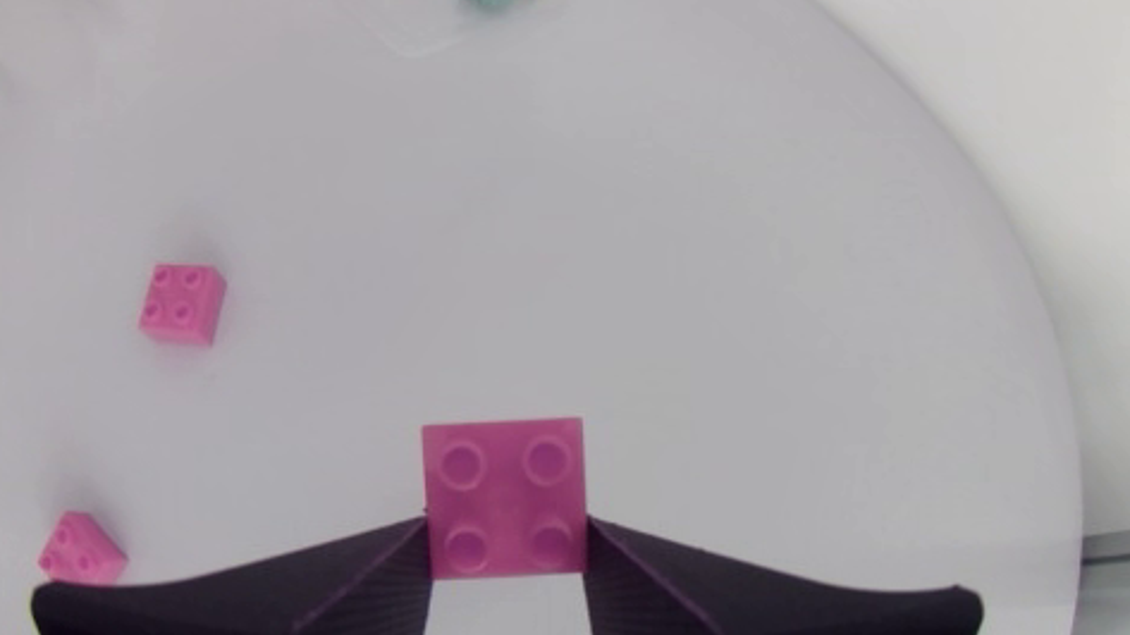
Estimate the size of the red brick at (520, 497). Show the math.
Real size ≈ 2.9 cm
Edge pixels: (427, 503), (584, 494)
Size in pixels = sqrt((584 - 427)^2 + (503 - 494)^2) = 157 px
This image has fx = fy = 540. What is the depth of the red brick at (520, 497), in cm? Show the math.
Distance from the camera = focal length * real size / size in pixels = 540 * 2.9 / 157 = 10.0 cm
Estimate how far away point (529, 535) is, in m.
0.10
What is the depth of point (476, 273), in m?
0.24
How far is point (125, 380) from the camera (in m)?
0.20
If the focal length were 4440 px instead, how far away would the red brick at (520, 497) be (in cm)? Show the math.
Distance from the camera = focal length * real size / size in pixels = 4440 * 2.9 / 157 = 82.0 cm
